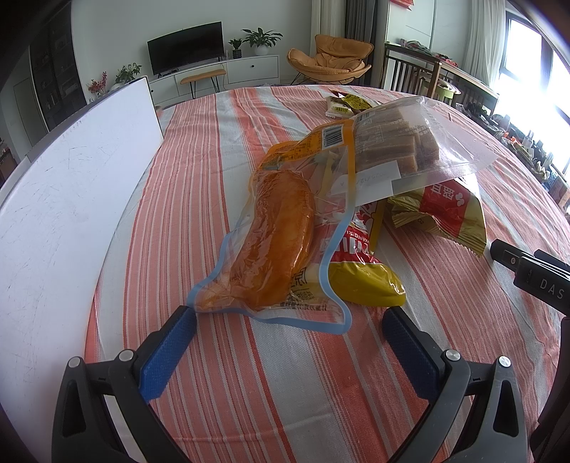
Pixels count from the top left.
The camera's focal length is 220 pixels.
> I'm trying to figure out if the surface at (273, 155) or the surface at (414, 281) is closer to the camera. Which?
the surface at (414, 281)
> What's the distance from my viewpoint to the surface at (433, 164)?
3.5 inches
> Which one's nearer, the surface at (173, 86) or the surface at (295, 95)?
the surface at (295, 95)
> Quick one: depth of the surface at (366, 199)?
4.0 inches
> Is the surface at (262, 427) less than 2 inches from the camera? Yes or no?
no
> Judging from the image, how far is the surface at (273, 155) from the surface at (262, 427)?
7.3 inches
